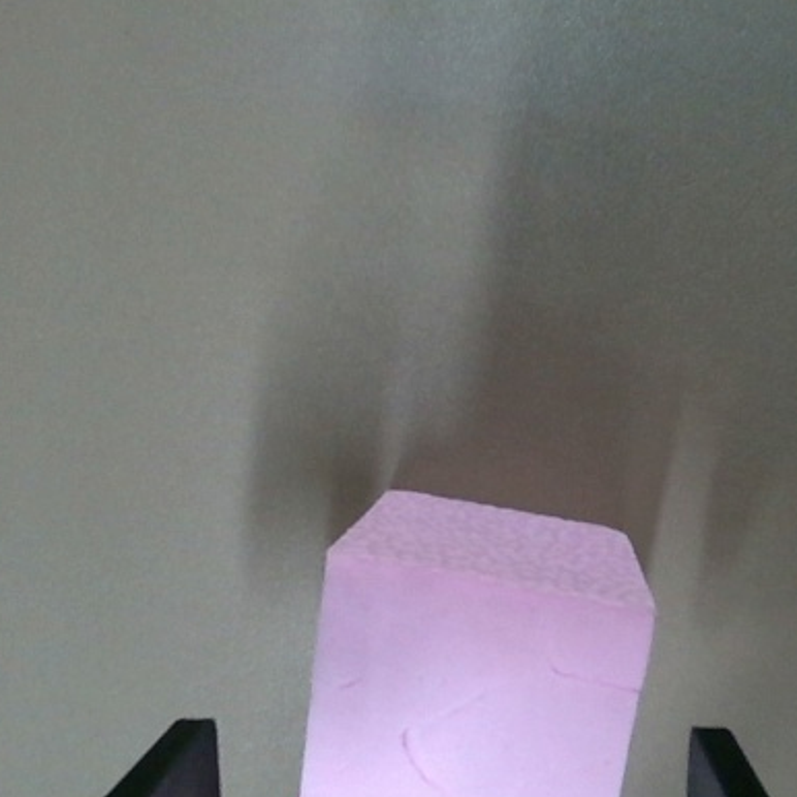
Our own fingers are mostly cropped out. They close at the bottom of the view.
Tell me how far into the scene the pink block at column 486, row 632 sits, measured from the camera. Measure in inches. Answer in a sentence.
It's roughly 6 inches from the lens.

